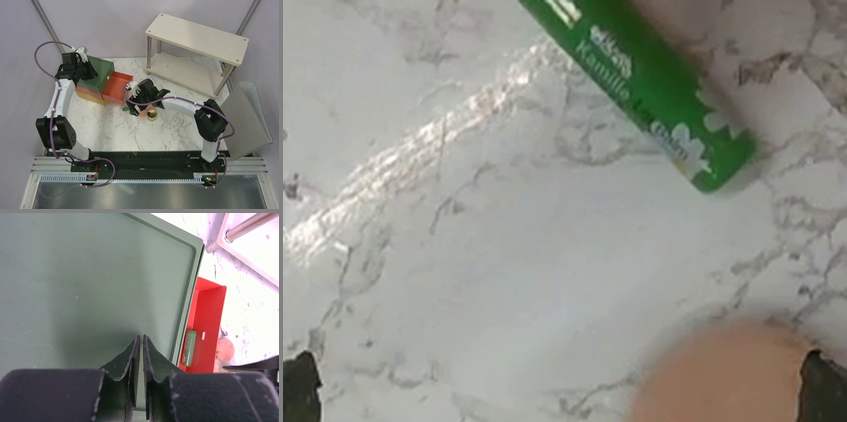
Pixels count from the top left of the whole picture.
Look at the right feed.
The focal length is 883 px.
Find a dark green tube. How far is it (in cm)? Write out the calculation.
Pixel: (634, 68)
Edge pixels: (609, 95), (667, 39)
Apparent size = √((667 − 609)² + (95 − 39)²) = 81 px
Actual size ≈ 1.9 cm
Depth = focal length × actual size ÷ apparent size = 883 × 1.9 ÷ 81 = 20.7 cm
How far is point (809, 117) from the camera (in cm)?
21.7
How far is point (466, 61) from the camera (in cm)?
23.0
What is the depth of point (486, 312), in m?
0.235
